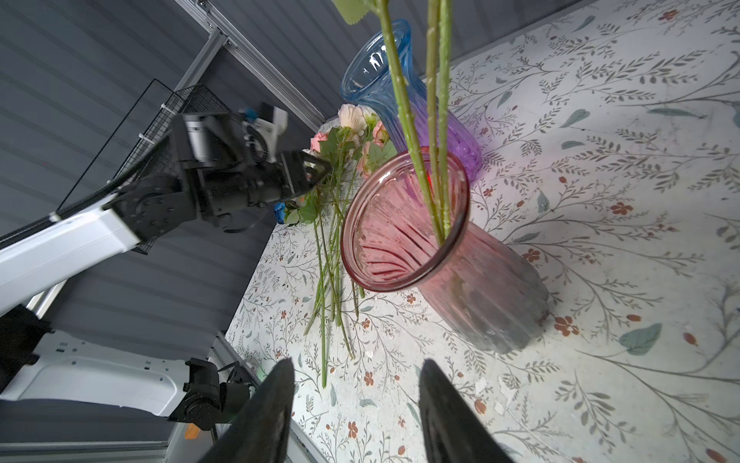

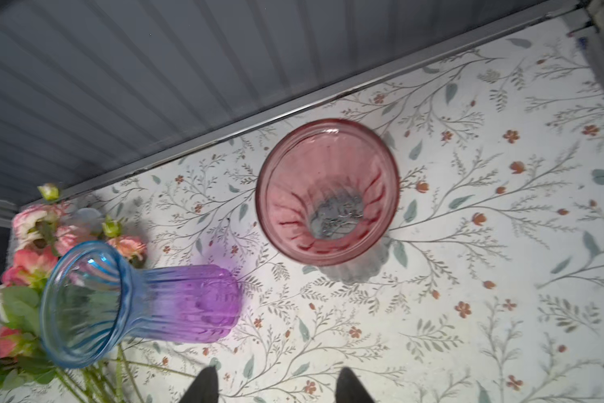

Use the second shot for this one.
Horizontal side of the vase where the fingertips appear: right
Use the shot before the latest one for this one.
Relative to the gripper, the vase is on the right.
